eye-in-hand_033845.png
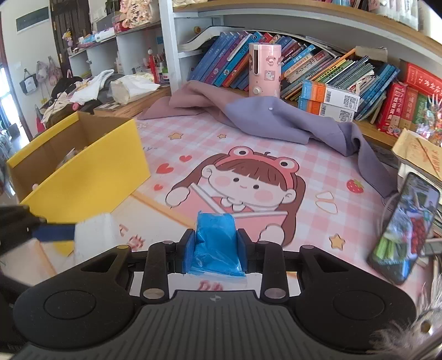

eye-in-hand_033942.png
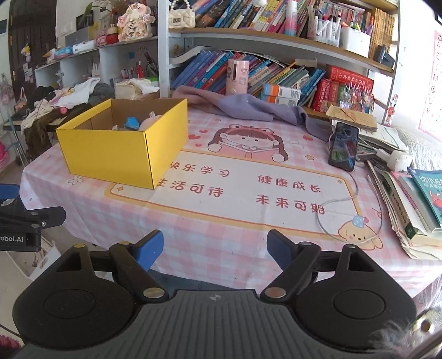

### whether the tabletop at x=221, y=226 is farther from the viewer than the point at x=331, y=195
no

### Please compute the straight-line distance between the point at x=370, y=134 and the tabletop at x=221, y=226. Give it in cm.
about 54.5 centimeters

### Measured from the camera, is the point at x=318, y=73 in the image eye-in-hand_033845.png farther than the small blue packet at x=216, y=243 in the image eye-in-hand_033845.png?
yes

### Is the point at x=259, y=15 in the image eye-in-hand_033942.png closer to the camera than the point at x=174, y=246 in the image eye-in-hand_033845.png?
no

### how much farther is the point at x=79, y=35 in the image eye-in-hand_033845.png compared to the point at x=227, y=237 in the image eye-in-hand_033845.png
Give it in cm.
about 107.9 centimeters

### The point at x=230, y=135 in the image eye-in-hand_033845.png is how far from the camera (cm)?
about 47.0 centimeters

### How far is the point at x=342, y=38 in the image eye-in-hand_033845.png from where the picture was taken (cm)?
about 41.4 centimeters

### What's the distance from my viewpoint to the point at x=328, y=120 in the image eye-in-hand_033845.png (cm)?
about 39.0 centimeters

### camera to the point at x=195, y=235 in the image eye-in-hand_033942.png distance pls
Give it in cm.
about 31.4 centimeters

